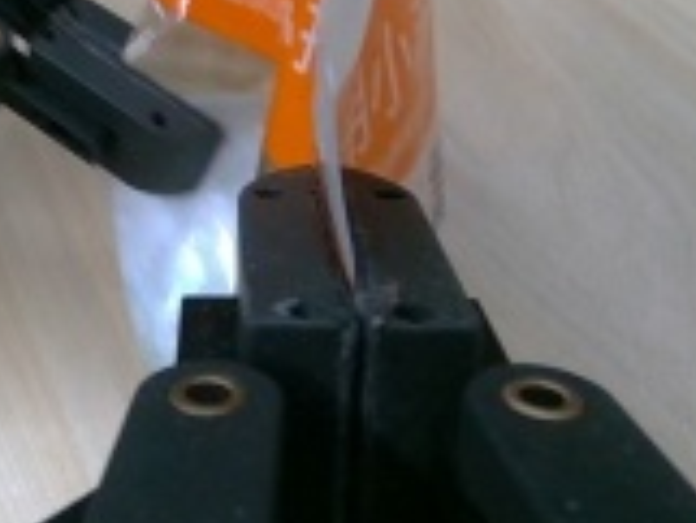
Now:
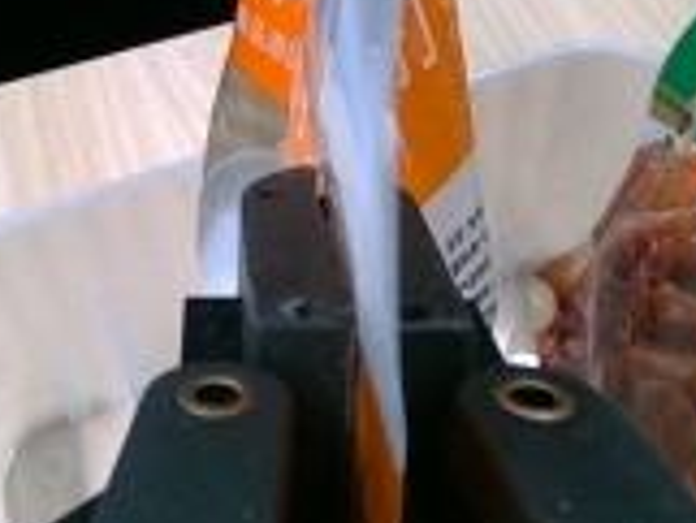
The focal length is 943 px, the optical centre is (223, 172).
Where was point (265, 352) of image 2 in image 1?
on the gripper
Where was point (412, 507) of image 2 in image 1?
on the gripper
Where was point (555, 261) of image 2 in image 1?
out of view
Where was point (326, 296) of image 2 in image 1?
on the gripper
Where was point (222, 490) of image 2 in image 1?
on the gripper
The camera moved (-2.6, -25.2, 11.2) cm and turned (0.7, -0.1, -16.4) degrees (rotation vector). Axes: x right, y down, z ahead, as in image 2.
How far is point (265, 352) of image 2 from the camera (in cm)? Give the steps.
In image 1: it moves with the camera, so can't triangulate
Depth by eye ≈ 7.8 cm
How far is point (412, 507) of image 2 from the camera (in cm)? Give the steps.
In image 1: it moves with the camera, so can't triangulate
Depth by eye ≈ 7.8 cm
